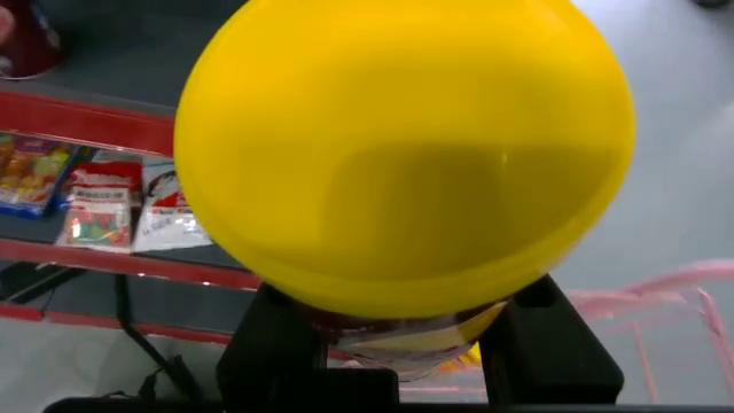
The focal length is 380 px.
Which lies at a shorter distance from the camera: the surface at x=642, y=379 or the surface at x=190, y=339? surface at x=190, y=339
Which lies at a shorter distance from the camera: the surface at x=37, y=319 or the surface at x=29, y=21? surface at x=29, y=21
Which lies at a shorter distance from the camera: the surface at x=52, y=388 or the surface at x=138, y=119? surface at x=138, y=119
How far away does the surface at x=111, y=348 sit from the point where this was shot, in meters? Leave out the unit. 1.043
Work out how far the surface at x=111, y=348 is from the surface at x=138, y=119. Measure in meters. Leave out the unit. 0.980
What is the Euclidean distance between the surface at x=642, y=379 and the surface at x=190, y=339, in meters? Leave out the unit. 1.413
